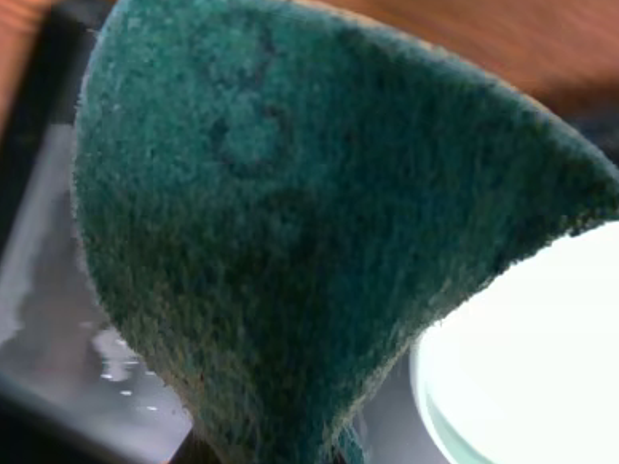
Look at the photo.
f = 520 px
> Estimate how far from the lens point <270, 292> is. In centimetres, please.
6.6 centimetres
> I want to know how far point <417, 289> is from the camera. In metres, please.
0.070 metres
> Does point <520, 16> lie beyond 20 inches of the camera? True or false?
false
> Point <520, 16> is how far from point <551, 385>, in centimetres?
20.4 centimetres
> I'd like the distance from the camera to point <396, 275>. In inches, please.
2.7 inches
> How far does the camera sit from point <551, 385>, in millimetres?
308 millimetres
